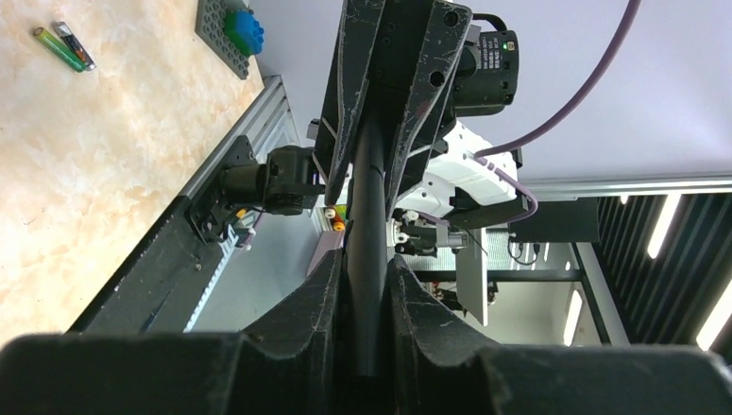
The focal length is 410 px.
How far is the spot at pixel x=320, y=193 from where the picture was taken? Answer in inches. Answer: approximately 21.3 in
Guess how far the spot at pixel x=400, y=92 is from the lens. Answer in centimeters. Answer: approximately 23.2 cm
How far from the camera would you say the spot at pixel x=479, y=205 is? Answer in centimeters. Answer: approximately 56.1 cm
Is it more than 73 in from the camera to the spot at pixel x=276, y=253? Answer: no
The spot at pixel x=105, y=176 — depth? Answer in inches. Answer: approximately 15.5 in
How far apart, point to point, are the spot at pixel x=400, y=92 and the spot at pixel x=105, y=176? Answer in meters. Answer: approximately 0.320 m
